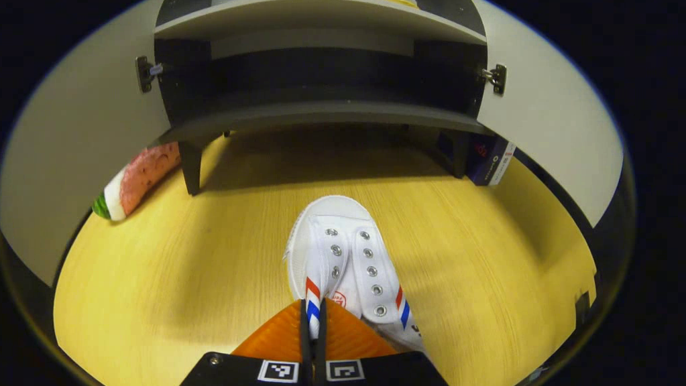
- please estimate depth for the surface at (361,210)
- ~0.204m
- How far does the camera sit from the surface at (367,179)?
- ~0.329m
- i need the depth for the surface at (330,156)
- ~0.372m
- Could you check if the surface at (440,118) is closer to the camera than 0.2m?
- no
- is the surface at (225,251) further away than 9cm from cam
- yes
